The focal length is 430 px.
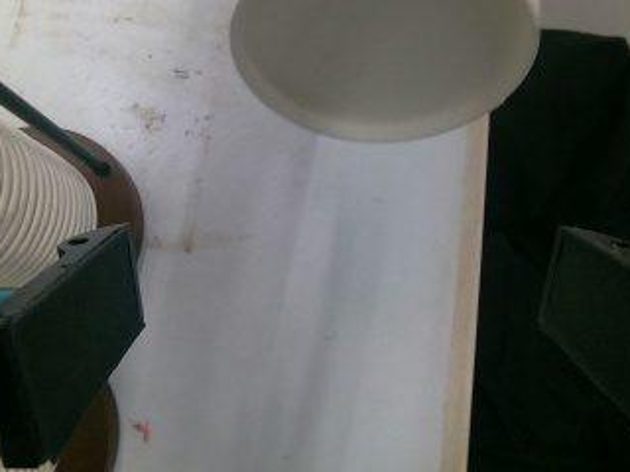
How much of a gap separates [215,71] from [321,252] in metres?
0.117

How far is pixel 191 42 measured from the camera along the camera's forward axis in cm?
23.8

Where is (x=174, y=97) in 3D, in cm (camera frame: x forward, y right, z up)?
(23.2, -7.8, 7.6)

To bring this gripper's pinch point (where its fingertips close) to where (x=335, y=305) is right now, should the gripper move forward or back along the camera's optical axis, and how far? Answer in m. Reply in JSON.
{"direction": "forward", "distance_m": 0.104}

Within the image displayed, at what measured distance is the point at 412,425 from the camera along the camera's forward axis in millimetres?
210

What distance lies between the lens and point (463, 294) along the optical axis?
0.734ft

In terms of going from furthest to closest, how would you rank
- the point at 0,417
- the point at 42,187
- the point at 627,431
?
the point at 627,431, the point at 42,187, the point at 0,417

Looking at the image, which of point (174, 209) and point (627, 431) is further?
point (627, 431)

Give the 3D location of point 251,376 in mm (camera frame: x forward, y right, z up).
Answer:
(210, -32, -69)

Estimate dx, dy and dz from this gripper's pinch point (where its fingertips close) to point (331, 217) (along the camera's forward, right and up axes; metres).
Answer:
(0.112, 0.003, 0.017)

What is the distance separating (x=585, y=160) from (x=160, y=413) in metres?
0.356

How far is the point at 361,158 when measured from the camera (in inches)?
9.13

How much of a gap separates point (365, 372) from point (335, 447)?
0.038 meters

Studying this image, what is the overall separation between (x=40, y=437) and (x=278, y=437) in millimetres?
160

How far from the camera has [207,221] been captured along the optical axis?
0.727 feet

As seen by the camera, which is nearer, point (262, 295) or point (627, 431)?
point (262, 295)

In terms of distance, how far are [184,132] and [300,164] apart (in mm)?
65

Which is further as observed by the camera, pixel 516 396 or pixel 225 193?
pixel 516 396

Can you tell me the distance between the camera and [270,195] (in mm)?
226

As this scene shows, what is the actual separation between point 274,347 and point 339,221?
0.238 feet

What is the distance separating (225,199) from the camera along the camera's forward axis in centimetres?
22.4

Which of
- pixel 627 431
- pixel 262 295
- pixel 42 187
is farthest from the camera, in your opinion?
pixel 627 431

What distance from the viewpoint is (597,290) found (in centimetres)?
8.2

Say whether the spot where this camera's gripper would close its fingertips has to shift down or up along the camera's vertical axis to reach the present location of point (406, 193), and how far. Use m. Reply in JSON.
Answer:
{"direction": "up", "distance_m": 0.030}

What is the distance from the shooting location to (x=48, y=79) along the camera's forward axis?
0.756 feet

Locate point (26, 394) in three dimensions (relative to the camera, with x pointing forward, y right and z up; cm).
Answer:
(6.0, -4.2, -2.3)

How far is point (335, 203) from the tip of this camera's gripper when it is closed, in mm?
116
